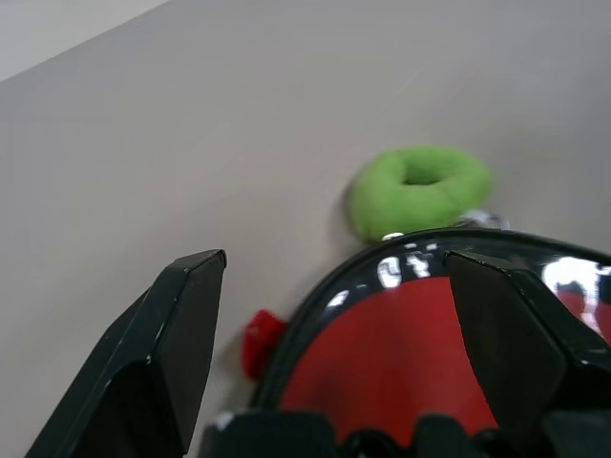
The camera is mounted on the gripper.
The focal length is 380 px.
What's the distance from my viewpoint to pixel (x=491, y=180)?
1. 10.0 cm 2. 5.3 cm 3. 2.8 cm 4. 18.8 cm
4
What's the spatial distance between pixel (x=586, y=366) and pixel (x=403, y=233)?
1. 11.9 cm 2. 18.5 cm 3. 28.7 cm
1
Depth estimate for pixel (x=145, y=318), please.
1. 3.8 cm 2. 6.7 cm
2
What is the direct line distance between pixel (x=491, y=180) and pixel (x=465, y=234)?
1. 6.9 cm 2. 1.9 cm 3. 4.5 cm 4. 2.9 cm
3
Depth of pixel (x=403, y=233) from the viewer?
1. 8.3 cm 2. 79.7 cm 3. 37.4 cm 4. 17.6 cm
4
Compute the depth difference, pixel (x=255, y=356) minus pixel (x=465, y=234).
-2.5 cm
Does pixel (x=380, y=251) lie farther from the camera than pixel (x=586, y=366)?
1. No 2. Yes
2
